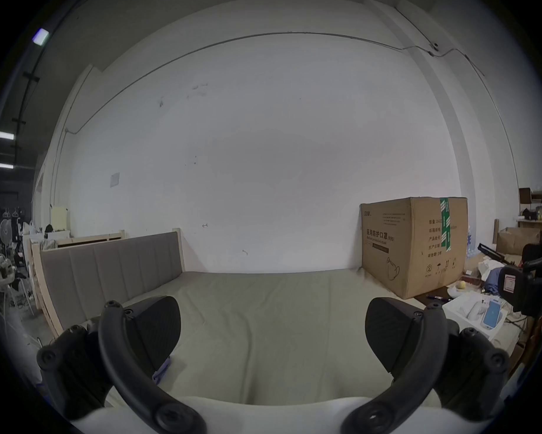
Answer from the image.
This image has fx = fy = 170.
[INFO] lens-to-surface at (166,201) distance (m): 1.35
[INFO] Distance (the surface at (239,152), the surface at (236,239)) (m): 0.70
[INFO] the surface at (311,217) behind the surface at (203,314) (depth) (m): 0.58
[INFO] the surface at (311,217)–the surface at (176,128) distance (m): 1.53
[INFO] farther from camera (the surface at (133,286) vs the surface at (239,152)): surface at (239,152)
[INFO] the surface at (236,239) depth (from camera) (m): 1.29
